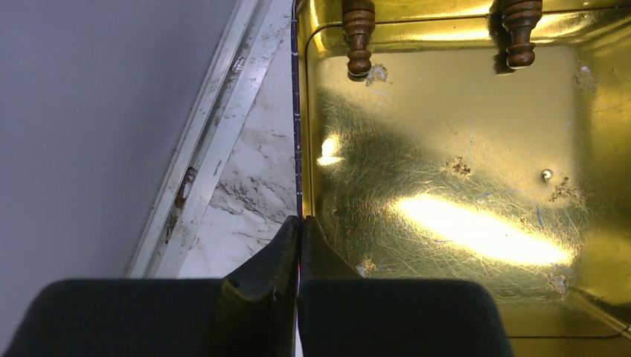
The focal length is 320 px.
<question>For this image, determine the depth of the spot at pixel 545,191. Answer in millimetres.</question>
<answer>Approximately 164 millimetres.</answer>
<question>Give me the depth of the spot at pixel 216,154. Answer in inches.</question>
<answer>I'd say 8.9 inches.</answer>
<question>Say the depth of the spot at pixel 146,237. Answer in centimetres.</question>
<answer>Looks like 24.4 centimetres.</answer>
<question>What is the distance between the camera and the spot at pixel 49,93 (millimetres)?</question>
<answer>It's 143 millimetres away.</answer>
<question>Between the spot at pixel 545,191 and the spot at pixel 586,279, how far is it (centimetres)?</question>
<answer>About 4.8 centimetres apart.</answer>
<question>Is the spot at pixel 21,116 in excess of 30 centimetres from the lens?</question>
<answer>no</answer>
